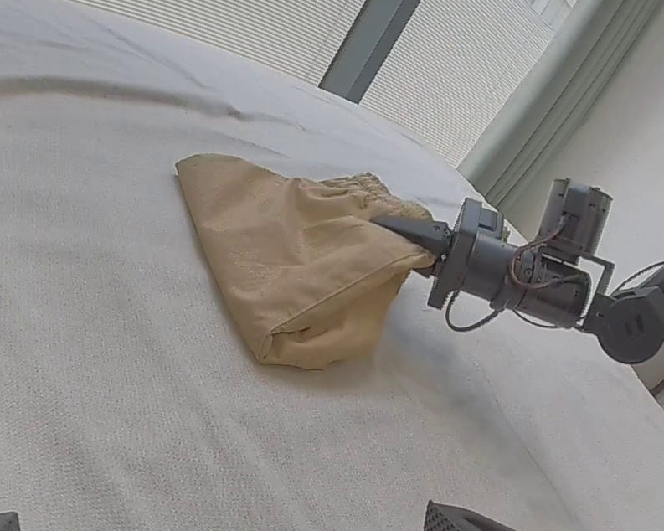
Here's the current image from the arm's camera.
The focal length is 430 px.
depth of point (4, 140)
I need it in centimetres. ~31.6 centimetres.
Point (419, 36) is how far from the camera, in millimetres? ~1463 millimetres.
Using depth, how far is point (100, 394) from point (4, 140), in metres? ~0.275 metres.
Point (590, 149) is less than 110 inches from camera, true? Yes.
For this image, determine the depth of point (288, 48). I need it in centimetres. ~137.7 centimetres.
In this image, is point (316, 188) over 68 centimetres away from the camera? No.
